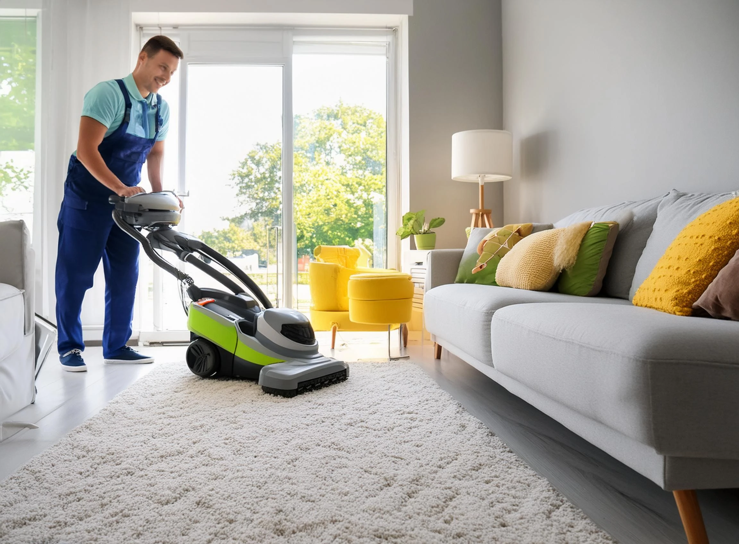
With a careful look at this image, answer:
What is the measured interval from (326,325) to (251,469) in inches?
75.7

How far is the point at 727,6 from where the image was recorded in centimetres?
192

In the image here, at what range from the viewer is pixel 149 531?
1031 millimetres

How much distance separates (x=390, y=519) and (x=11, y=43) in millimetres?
4018

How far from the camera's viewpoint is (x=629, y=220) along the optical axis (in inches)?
82.5

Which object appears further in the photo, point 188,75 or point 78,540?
point 188,75

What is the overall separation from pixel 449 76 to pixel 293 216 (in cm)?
163

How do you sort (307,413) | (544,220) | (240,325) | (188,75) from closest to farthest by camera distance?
(307,413) → (240,325) → (544,220) → (188,75)

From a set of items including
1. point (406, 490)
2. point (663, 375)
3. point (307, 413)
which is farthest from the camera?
point (307, 413)

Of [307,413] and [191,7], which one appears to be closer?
[307,413]

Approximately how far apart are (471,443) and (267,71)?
141 inches

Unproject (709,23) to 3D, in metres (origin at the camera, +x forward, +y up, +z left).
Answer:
(2.00, 0.94, -1.28)

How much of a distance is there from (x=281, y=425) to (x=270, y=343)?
1.88ft

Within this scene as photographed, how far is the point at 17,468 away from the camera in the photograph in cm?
136

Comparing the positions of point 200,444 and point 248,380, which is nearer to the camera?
point 200,444

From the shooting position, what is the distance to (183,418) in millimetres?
1792

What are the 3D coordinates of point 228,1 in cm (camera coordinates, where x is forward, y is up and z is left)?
(395, 201, 105)

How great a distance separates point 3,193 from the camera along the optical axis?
3533 mm

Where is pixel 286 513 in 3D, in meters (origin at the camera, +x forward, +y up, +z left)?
(1.11, -0.50, 0.17)

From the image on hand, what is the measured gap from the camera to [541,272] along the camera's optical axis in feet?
7.02

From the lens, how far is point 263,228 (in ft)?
13.9

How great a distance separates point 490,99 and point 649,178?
1984mm

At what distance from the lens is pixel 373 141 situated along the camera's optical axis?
14.3 feet
